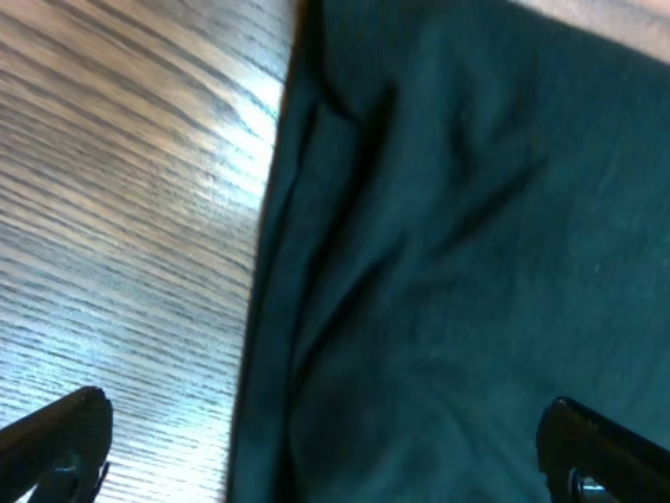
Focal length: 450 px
Question: Can you tell how far pixel (164, 308) is from the camera?
Answer: Roughly 0.14 meters.

Question: Can you tell how far pixel (35, 296) is from the camera?
Answer: Roughly 0.13 meters.

Question: Can you tell how far pixel (616, 445) is from the camera?
Answer: Roughly 0.07 meters.

Question: Can you tell how far pixel (115, 333) is from the camera?
Answer: Roughly 0.14 meters.

